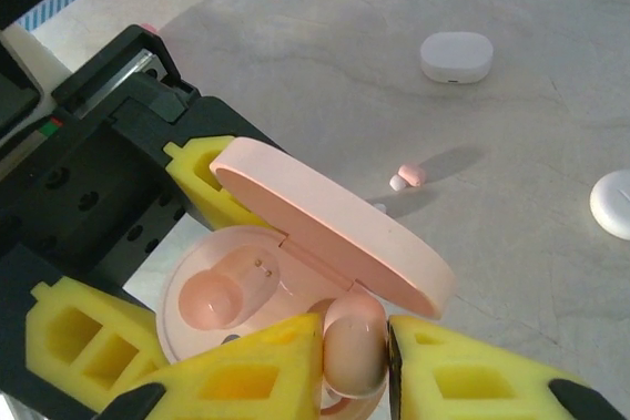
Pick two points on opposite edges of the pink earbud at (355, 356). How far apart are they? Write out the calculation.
True span ≈ 2.0 cm
Endpoints: (355, 294), (355, 398)
Span in pixels = 398 - 294 = 104 px
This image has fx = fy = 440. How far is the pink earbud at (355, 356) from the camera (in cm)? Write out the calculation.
Depth = focal length * true span / span in pixels = 440 * 2.0 / 104 = 8.5 cm
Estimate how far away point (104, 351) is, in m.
0.102
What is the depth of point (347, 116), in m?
0.379
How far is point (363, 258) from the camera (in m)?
0.085
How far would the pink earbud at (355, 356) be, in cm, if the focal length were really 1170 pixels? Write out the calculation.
Depth = focal length * true span / span in pixels = 1170 * 2.0 / 104 = 22.5 cm
